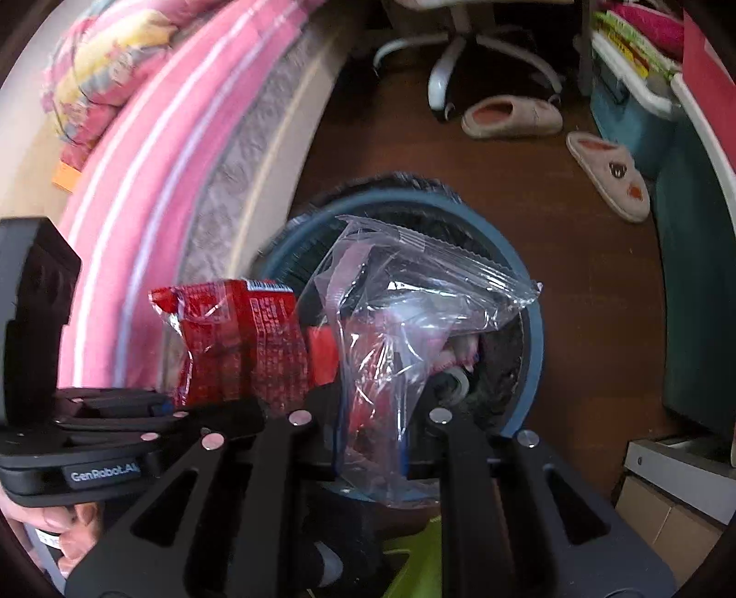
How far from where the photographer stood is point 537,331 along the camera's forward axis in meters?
0.182

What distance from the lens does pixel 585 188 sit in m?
0.441

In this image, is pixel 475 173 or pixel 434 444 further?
pixel 475 173

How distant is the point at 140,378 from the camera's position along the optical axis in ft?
0.783

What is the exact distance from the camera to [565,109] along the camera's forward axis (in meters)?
0.487

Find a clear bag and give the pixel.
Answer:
(414, 312)

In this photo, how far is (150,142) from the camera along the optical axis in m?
0.241

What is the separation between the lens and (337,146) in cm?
70.1

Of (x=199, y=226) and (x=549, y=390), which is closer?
(x=199, y=226)

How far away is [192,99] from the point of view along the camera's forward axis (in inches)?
10.50

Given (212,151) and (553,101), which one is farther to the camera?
(553,101)

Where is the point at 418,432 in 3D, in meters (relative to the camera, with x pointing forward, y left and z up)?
(0.075, -0.014, -0.040)

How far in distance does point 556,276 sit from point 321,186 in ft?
1.892

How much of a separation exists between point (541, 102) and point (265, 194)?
0.654 m

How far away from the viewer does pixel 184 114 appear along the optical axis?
26.2 centimetres

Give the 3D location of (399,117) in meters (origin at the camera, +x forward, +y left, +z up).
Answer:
(0.657, -0.080, 0.485)

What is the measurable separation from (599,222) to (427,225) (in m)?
0.446

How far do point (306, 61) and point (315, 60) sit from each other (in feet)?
0.121
